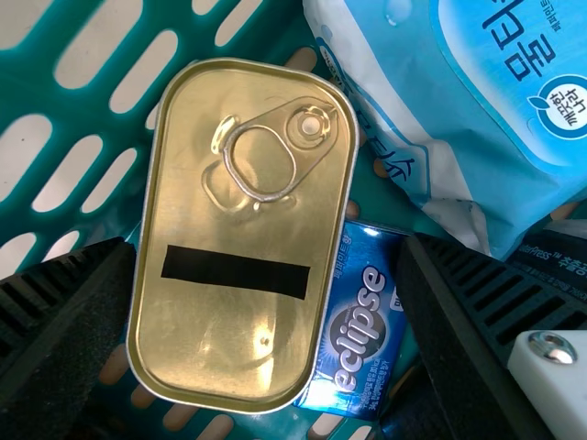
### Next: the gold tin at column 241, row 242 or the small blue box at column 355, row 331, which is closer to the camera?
The gold tin

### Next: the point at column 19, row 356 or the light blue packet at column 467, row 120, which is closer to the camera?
The point at column 19, row 356

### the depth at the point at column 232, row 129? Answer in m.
0.101 metres

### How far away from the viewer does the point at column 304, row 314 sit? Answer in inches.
4.2 inches

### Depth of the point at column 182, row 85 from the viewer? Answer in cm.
9.9 centimetres

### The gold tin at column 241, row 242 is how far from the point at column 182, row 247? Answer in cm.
1.7 centimetres

